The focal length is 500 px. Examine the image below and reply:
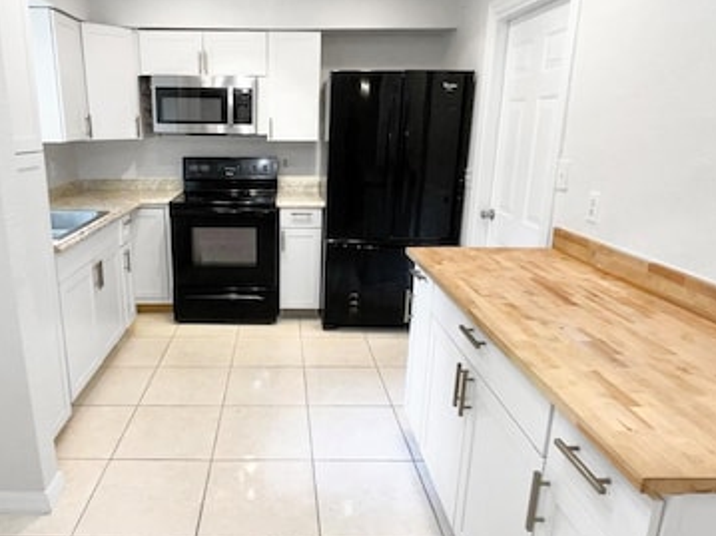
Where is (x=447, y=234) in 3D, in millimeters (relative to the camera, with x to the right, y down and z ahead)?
(559, -231, 3478)

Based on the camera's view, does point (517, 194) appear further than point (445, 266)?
Yes

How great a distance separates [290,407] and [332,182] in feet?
4.90

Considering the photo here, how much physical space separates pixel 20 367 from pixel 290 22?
288cm

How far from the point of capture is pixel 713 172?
1594 millimetres

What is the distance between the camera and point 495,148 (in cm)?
309

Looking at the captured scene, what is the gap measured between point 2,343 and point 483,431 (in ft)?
5.23

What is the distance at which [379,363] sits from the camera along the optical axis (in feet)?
10.4

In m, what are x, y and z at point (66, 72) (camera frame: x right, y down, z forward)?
(-1.81, -1.21, 2.81)

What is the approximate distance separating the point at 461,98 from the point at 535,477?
2.60 meters

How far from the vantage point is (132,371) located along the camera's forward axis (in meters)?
2.81

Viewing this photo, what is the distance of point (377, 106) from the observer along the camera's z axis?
3196 mm

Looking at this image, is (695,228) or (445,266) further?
(445,266)

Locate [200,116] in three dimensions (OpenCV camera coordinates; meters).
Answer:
(-1.15, -1.09, 3.42)

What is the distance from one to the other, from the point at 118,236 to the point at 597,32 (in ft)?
8.84

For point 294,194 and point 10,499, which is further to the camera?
point 294,194

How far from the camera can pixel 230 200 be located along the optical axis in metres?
3.55

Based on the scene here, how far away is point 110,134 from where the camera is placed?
3232mm

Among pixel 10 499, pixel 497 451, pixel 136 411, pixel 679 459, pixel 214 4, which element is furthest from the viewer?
pixel 214 4

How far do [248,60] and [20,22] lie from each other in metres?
1.79

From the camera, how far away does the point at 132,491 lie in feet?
6.19

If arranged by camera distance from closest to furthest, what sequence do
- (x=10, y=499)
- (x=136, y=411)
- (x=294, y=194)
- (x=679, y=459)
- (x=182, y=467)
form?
(x=679, y=459)
(x=10, y=499)
(x=182, y=467)
(x=136, y=411)
(x=294, y=194)

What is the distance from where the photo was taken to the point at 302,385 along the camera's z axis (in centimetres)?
281
